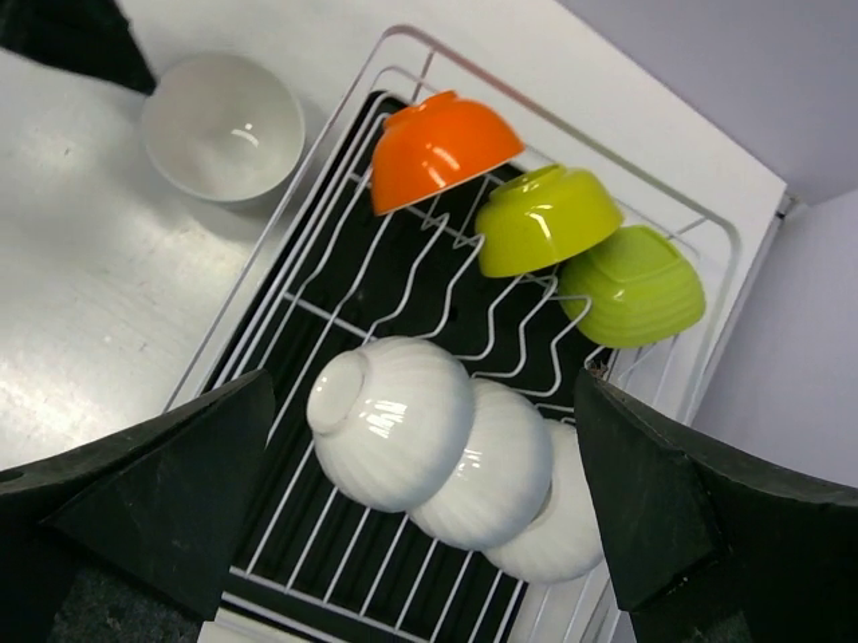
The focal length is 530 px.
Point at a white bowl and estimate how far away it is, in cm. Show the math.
Location: (392, 401)
Endpoints: (348, 496), (426, 342)
Apparent span = sqrt((426 - 348)**2 + (496 - 342)**2) = 173 px
Actual span ~ 10.7 cm
Depth = focal length * actual span / apparent span = 530 * 10.7 / 173 = 32.8 cm
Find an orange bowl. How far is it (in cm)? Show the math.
Location: (448, 139)
Endpoints: (373, 172), (498, 116)
Apparent span = sqrt((498 - 373)**2 + (172 - 116)**2) = 137 px
Actual span ~ 9.1 cm
Depth = focal length * actual span / apparent span = 530 * 9.1 / 137 = 35.2 cm
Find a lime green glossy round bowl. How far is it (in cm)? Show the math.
Location: (553, 213)
Endpoints: (483, 246), (604, 188)
Apparent span = sqrt((604 - 483)**2 + (246 - 188)**2) = 134 px
Actual span ~ 9.3 cm
Depth = focal length * actual span / apparent span = 530 * 9.3 / 134 = 36.8 cm
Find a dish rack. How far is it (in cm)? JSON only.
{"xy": [329, 568], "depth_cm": 38.4}
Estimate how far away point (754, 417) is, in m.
0.516
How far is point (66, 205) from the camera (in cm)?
41.7
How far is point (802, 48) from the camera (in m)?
0.468
